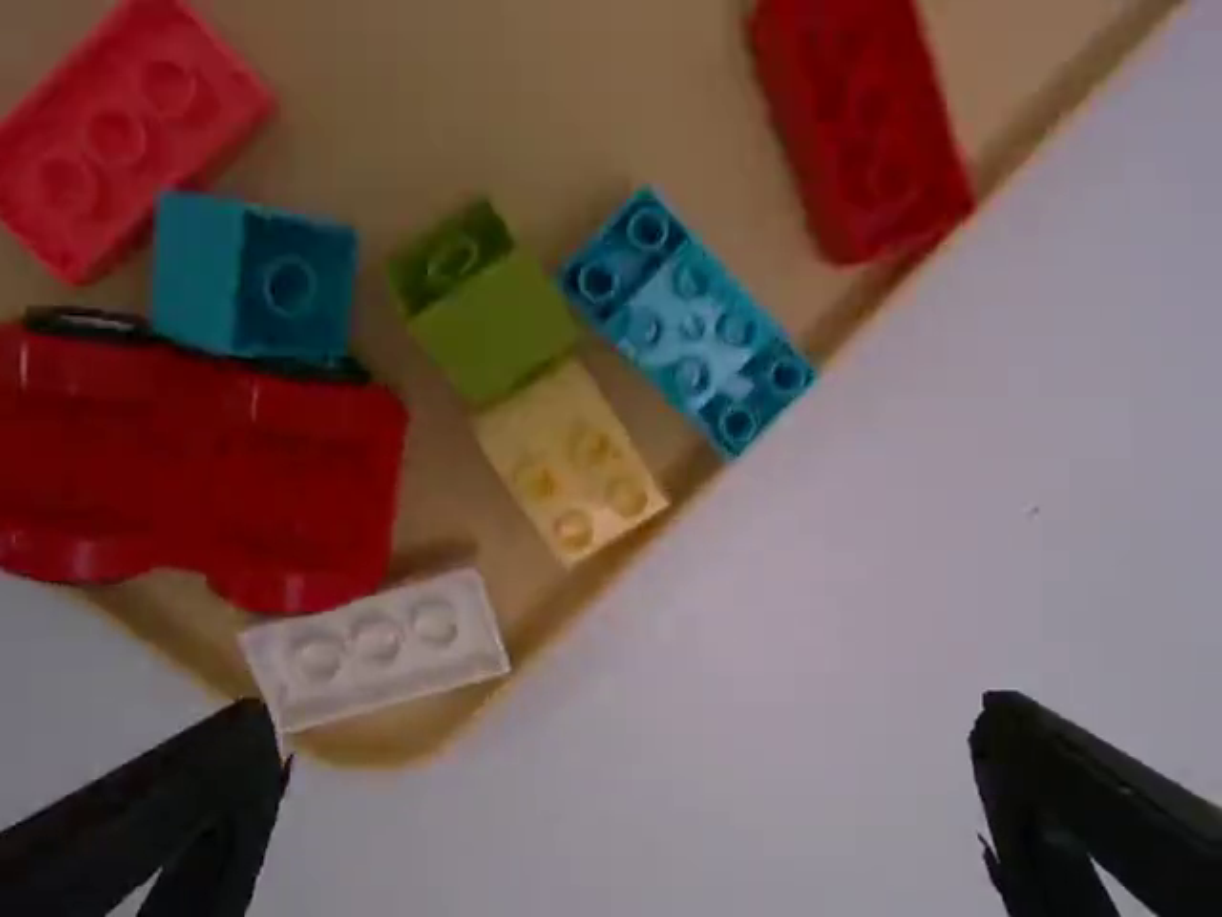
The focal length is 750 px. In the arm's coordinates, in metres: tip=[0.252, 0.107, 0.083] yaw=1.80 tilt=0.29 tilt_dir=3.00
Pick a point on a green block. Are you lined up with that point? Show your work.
Green block: at (487, 316)
Where the gripper would land: (589, 532)
Error right in the picture ~ -0.022 m
Error up in the picture ~ 0.054 m
Picture right, in the arm's axes = (cos(yaw), sin(yaw)) = (cos(1.80), sin(1.80)) = (-0.227, 0.974)
Picture up, in the arm's axes = (-sin(yaw), cos(yaw)) = (-0.974, -0.227)
Move = error right * picture right + error up * picture up = -0.022 * (-0.227, 0.974) + 0.054 * (-0.974, -0.227) = (-0.048, -0.034) m
Goal = tip + move = (0.252, 0.107) + (-0.048, -0.034) = (0.204, 0.073) m
Distance to move = sqrt((-0.048)**2 + (-0.034)**2) = 0.059 m
Lined up (within 0.02 m)? 0.059 >= 0.02, so no
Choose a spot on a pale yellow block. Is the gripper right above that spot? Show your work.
Pale yellow block: at (569, 461)
Where the gripper would land: (589, 532)
Error right in the picture ~ -0.005 m
Error up in the picture ~ 0.020 m
Picture right, in the arm's axes = (cos(yaw), sin(yaw)) = (cos(1.80), sin(1.80)) = (-0.227, 0.974)
Picture up, in the arm's axes = (-sin(yaw), cos(yaw)) = (-0.974, -0.227)
Move = error right * picture right + error up * picture up = -0.005 * (-0.227, 0.974) + 0.020 * (-0.974, -0.227) = (-0.018, -0.009) m
Goal = tip + move = (0.252, 0.107) + (-0.018, -0.009) = (0.234, 0.098) m
Distance to move = sqrt((-0.018)**2 + (-0.009)**2) = 0.02012 m
Lined up (within 0.02 m)? 0.02012 >= 0.02, so no
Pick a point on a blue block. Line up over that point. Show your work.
Blue block: at (688, 323)
Where the gripper would land: (589, 532)
Error right in the picture ~ 0.024 m
Error up in the picture ~ 0.052 m
Picture right, in the arm's axes = (cos(yaw), sin(yaw)) = (cos(1.80), sin(1.80)) = (-0.227, 0.974)
Picture up, in the arm's axes = (-sin(yaw), cos(yaw)) = (-0.974, -0.227)
Move = error right * picture right + error up * picture up = 0.024 * (-0.227, 0.974) + 0.052 * (-0.974, -0.227) = (-0.056, 0.012) m
Goal = tip + move = (0.252, 0.107) + (-0.056, 0.012) = (0.196, 0.119) m
Distance to move = sqrt((-0.056)**2 + 0.012**2) = 0.057 m
Lined up to begin with (within 0.02 m)? 0.057 >= 0.02, so no
